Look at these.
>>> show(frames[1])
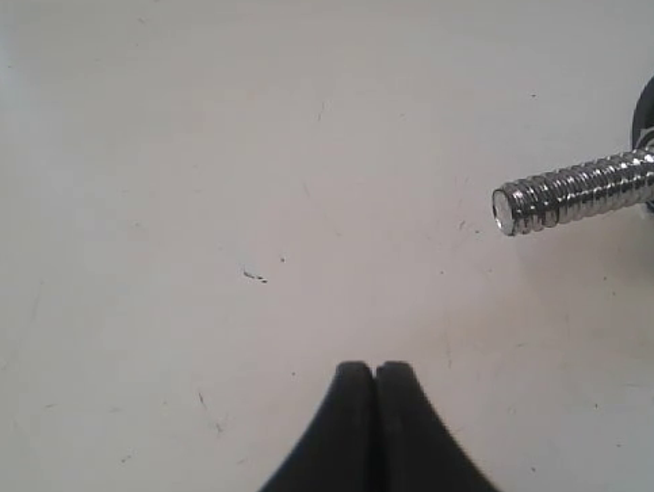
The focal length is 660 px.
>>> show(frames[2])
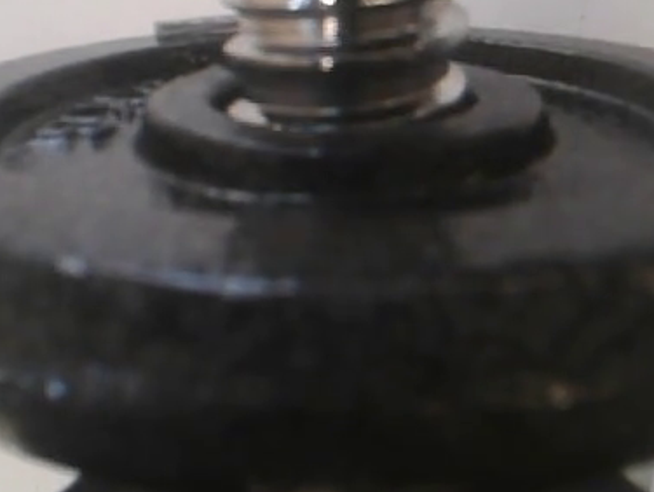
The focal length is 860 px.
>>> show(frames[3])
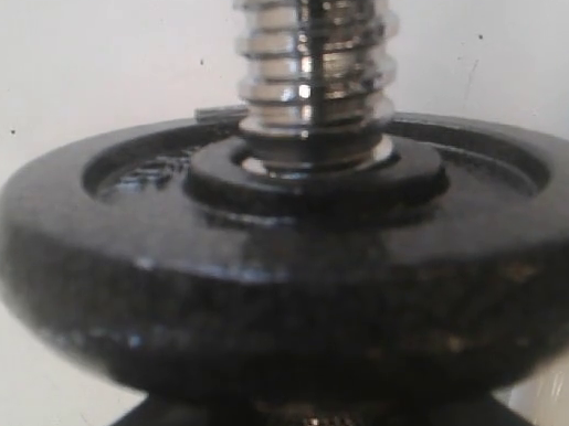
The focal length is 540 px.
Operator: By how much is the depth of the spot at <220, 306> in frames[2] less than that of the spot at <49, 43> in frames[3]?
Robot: 125 millimeters.
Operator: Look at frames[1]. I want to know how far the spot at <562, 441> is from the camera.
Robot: Around 244 millimeters.
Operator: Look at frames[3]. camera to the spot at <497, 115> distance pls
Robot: Around 178 millimeters.
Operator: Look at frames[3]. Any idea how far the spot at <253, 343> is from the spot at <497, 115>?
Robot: Around 141 millimeters.
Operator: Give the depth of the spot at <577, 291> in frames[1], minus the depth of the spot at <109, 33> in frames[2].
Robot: 116 millimeters.
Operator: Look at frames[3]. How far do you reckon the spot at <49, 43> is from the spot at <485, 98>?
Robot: Around 150 millimeters.
